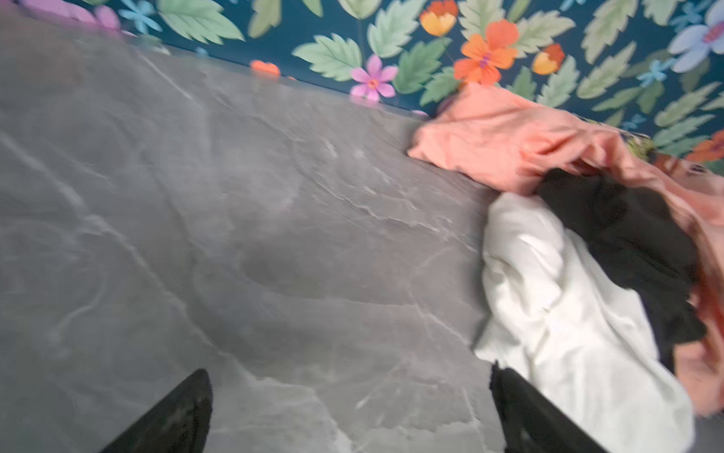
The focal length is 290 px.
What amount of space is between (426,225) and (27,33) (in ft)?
1.285

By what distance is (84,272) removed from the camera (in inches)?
6.93

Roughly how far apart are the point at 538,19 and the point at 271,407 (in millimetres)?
431

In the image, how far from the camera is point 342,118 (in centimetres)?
31.9

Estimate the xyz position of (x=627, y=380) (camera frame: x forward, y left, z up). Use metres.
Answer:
(0.234, -0.213, -0.115)

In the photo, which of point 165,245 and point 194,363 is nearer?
point 194,363

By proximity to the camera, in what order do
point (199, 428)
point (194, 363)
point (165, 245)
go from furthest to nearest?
1. point (165, 245)
2. point (194, 363)
3. point (199, 428)

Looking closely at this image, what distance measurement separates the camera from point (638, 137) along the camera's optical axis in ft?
1.550

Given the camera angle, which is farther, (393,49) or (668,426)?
(393,49)

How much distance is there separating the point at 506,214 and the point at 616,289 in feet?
0.322

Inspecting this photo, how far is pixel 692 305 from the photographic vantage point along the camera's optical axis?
0.233 metres

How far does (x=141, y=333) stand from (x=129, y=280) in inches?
1.34

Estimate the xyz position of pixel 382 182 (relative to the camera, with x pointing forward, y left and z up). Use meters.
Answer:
(0.294, -0.020, 0.042)

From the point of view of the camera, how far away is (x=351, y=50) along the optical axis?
330 millimetres

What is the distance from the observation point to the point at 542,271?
0.241 m

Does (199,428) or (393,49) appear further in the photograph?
(393,49)

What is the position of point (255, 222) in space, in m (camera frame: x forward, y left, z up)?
(0.228, 0.086, 0.003)

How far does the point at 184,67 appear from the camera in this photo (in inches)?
11.05

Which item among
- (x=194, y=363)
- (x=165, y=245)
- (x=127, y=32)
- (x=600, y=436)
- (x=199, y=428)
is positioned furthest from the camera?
(x=127, y=32)

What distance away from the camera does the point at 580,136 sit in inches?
12.76

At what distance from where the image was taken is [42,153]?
200mm

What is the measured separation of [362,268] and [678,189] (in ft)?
1.097

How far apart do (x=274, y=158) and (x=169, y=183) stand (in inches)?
3.39
